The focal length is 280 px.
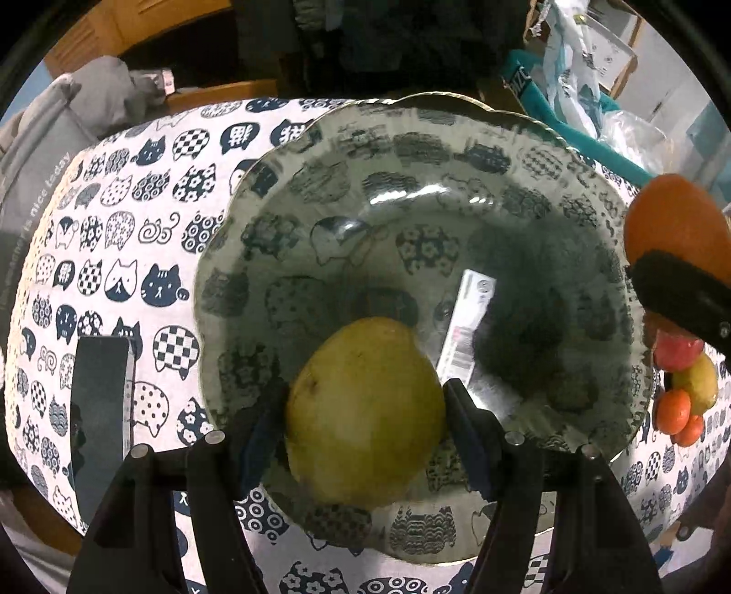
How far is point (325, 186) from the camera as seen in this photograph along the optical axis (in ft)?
0.59

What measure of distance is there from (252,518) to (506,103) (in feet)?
1.99

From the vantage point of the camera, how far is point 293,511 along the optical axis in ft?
0.31

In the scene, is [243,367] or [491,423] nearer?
[491,423]

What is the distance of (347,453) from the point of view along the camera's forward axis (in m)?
0.08

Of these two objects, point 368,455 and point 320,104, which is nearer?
point 368,455

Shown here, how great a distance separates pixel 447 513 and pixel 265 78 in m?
0.73

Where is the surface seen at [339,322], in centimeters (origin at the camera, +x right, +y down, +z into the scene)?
(-1.4, 0.8, 16.3)

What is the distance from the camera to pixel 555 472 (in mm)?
57

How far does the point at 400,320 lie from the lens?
0.16m

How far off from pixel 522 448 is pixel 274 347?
0.451ft

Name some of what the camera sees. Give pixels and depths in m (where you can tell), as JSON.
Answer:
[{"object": "clear scalloped glass plate", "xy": [411, 151]}, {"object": "yellow-green pear", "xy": [366, 411], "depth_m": 0.085}, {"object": "lemon", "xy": [699, 379]}]

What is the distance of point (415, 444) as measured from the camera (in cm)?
8.6

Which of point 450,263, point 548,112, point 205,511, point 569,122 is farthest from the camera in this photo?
point 569,122

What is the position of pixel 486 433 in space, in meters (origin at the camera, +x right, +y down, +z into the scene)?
(0.038, 0.039, 0.074)

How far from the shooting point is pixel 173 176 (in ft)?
0.59

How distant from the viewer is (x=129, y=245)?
168mm

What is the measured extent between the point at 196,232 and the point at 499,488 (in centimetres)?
22.3
